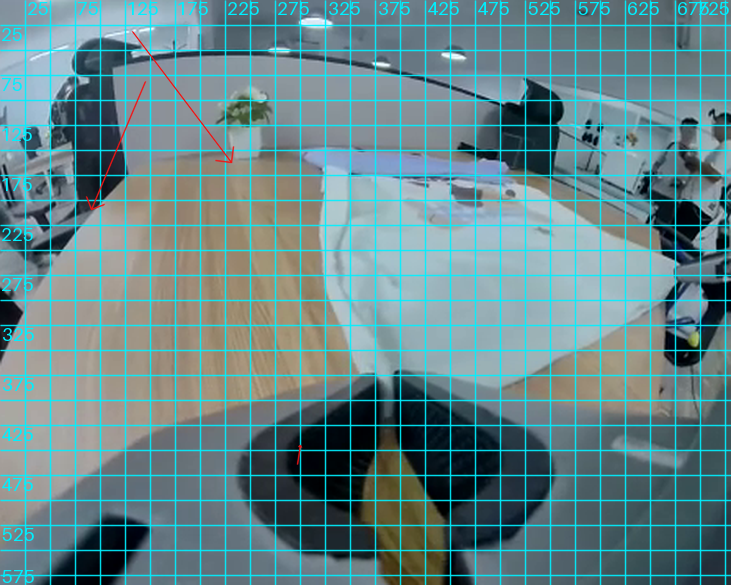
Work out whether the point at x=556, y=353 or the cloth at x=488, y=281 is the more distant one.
cloth at x=488, y=281
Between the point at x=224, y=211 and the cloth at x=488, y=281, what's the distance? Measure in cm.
29.1
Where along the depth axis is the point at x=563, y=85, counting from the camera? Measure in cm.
287.7
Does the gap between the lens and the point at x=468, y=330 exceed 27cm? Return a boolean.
False
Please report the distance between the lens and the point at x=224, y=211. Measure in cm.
25.9
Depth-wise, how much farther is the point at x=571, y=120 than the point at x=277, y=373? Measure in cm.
358.6
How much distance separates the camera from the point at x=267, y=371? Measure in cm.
12.6
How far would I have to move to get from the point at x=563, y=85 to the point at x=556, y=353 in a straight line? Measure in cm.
604.7
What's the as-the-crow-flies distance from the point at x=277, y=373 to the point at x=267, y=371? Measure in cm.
0.5
